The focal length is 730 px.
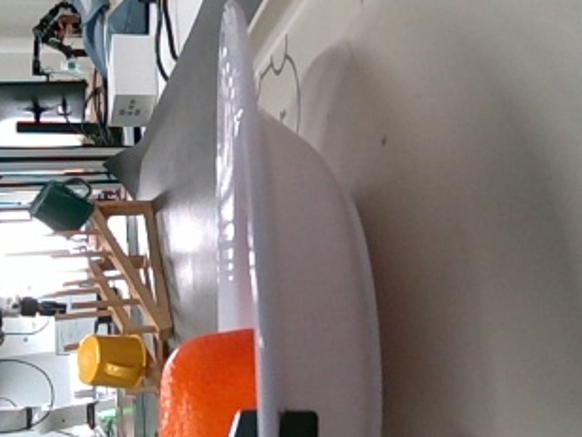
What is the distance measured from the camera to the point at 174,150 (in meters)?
0.791

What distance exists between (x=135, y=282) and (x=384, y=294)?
30.81 inches

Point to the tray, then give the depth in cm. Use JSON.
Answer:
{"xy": [320, 299], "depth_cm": 17.0}

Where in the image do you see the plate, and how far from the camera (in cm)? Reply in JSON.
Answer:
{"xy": [314, 262], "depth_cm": 17.4}

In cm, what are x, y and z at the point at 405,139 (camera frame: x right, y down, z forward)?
(3.1, -2.2, 20.0)

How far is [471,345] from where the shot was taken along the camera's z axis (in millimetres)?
170

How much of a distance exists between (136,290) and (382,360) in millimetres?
770

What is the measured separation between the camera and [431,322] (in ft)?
0.622

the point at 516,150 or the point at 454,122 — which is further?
the point at 454,122

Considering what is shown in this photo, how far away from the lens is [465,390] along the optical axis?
173 mm

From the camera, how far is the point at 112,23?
44.86 inches

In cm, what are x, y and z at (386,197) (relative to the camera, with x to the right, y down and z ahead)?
(2.8, -0.6, 21.4)

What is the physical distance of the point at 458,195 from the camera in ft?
0.569

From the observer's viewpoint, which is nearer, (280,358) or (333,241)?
(280,358)

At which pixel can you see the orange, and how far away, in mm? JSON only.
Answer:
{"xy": [206, 405], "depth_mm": 196}

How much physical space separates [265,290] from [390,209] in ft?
0.214

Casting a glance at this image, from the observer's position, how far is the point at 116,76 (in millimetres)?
1058

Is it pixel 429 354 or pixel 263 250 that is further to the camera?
pixel 429 354

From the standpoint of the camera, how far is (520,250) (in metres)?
0.149
